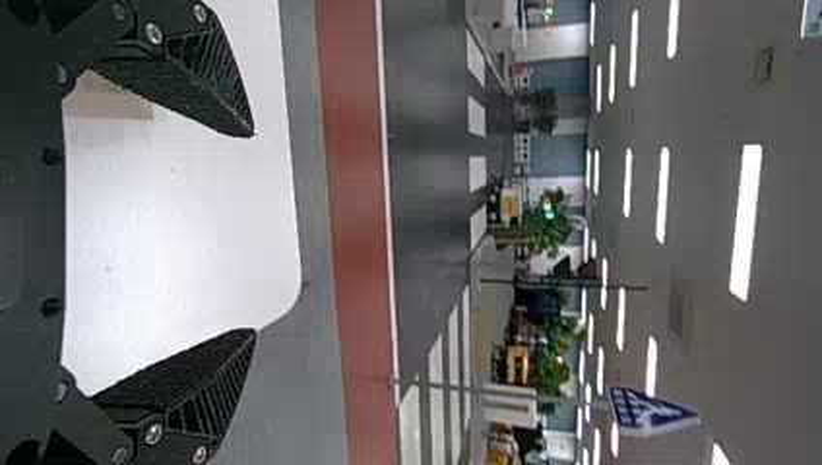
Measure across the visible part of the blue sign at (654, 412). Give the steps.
Actual span ≈ 48.1 cm
Edge pixels: (613, 412), (695, 412)
Span in the image = 695 - 613 = 82 px
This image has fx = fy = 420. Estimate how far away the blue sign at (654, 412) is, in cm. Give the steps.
Distance = focal length * actual span / span in the image = 420 * 48.1 / 82 = 246.4 cm
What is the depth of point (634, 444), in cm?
701.0
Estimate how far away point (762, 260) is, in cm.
310.2
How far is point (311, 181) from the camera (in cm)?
203.2
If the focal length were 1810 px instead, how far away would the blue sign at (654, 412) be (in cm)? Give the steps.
Distance = focal length * actual span / span in the image = 1810 * 48.1 / 82 = 1061.7 cm
